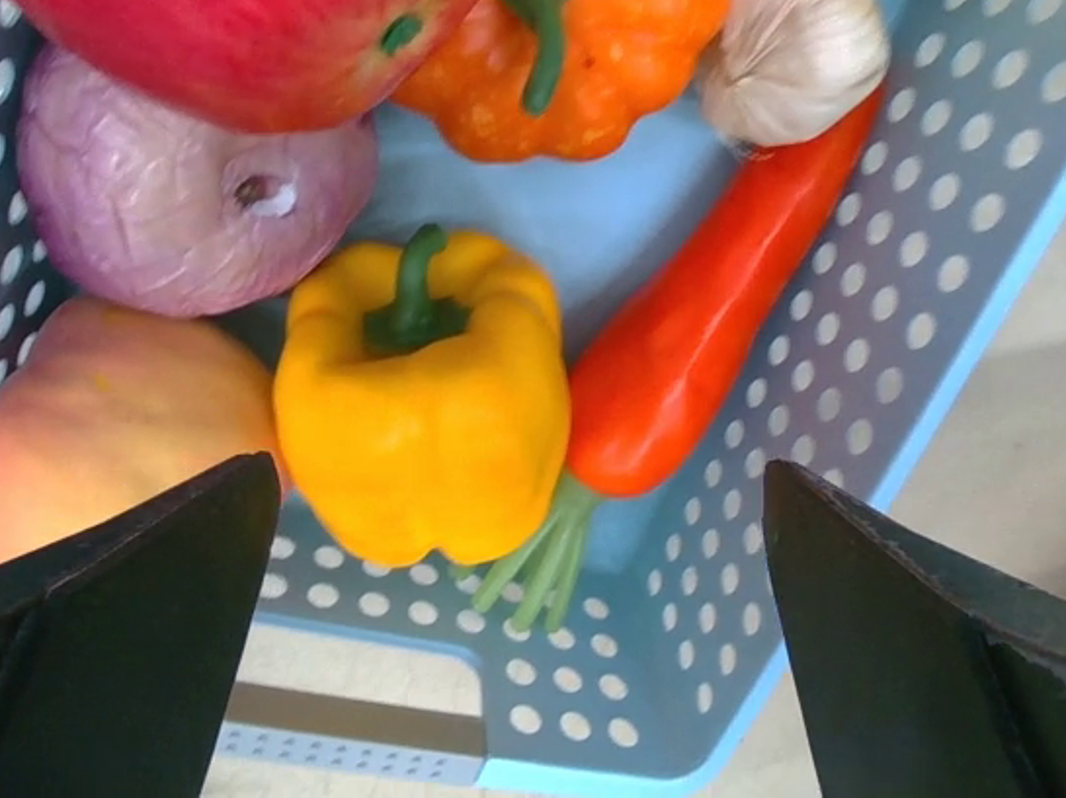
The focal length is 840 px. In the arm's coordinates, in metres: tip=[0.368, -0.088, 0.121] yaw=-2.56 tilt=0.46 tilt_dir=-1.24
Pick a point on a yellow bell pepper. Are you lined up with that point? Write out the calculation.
Yellow bell pepper: pixel (418, 379)
Spot straight below the gripper: (503, 375)
Error right in the image ≈ -0.018 m
Error up in the image ≈ 0.000 m
Image right, in the arm's axes = (cos(yaw), sin(yaw)) = (cos(-2.56), sin(-2.56)) = (-0.836, -0.549)
Image up, in the arm's axes = (-sin(yaw), cos(yaw)) = (0.549, -0.836)
Move = error right · image right + error up · image up = -0.018 · (-0.836, -0.549) + 0.000 · (0.549, -0.836) = (0.015, 0.010) m
New position = tip + move = (0.368, -0.088) + (0.015, 0.010) = (0.383, -0.078) m
Length of the move = √(0.015² + 0.010²) = 0.018 m
Lined up (within 0.02 m)? 0.018 < 0.02, so yes
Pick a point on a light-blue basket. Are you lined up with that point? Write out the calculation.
Light-blue basket: pixel (1033, 28)
Spot straight below the gripper: (503, 375)
Error right in the image ≈ 0.119 m
Error up in the image ≈ 0.072 m
Image right, in the arm's axes = (cos(yaw), sin(yaw)) = (cos(-2.56), sin(-2.56)) = (-0.836, -0.549)
Image up, in the arm's axes = (-sin(yaw), cos(yaw)) = (0.549, -0.836)
Move = error right · image right + error up · image up = 0.119 · (-0.836, -0.549) + 0.072 · (0.549, -0.836) = (-0.060, -0.126) m
New position = tip + move = (0.368, -0.088) + (-0.060, -0.126) = (0.308, -0.214) m
Length of the move = √((-0.060)² + (-0.126)²) = 0.140 m
Lined up (within 0.02 m)? 0.140 ≥ 0.02, so no
